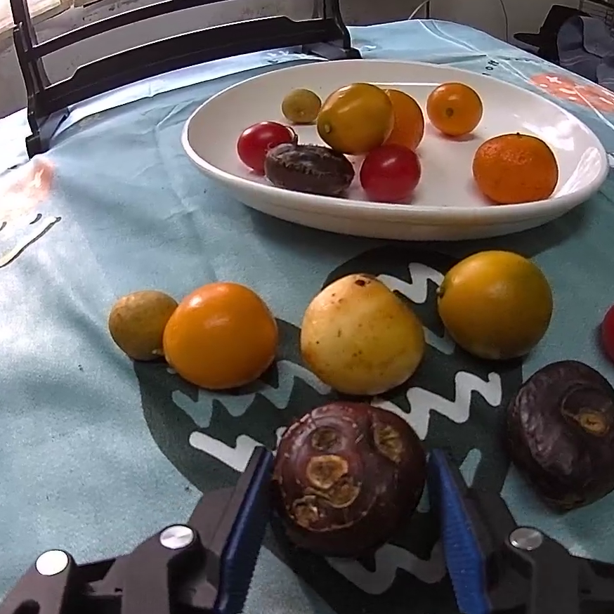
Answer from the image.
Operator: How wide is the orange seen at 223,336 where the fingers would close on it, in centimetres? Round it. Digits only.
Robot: 4
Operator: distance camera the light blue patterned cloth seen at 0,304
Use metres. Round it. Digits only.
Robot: 0.17
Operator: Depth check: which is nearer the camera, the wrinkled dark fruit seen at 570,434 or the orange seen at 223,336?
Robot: wrinkled dark fruit
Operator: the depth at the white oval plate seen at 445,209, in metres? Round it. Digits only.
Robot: 0.15
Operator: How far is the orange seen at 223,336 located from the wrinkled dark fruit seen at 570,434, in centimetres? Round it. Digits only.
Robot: 11
